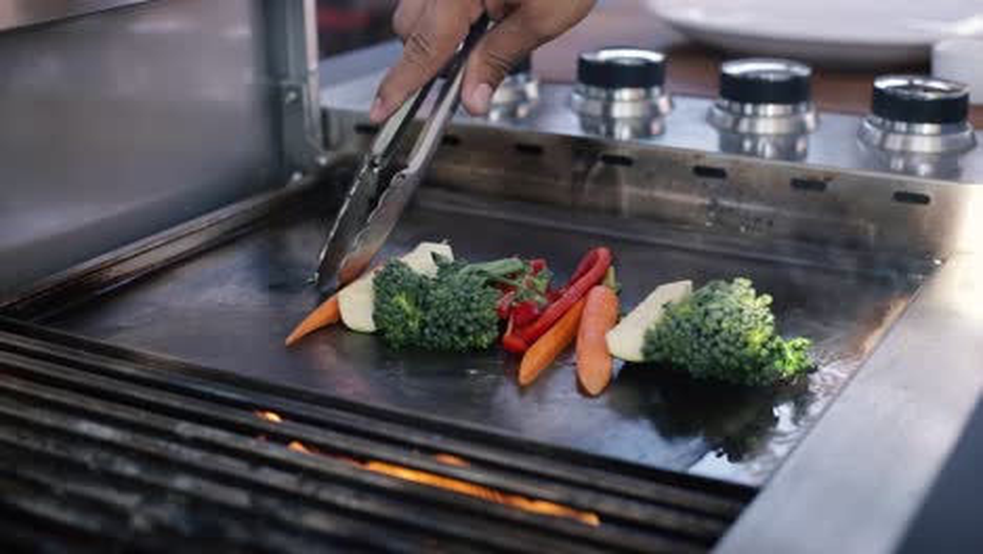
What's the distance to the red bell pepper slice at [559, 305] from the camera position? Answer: From where the picture was taken, the red bell pepper slice at [559, 305] is about 114.2 cm away.
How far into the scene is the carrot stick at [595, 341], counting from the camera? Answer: Seen from the camera, the carrot stick at [595, 341] lies at a depth of 110.7 cm.
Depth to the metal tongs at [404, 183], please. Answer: The metal tongs at [404, 183] has a depth from the camera of 118.3 cm.
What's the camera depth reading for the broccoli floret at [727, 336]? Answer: The broccoli floret at [727, 336] sits 105.8 cm from the camera.
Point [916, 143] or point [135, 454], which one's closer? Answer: Comparing point [135, 454] and point [916, 143], the smaller distance from the camera belongs to point [135, 454].
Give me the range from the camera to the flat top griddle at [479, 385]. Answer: Seen from the camera, the flat top griddle at [479, 385] lies at a depth of 108.4 cm.
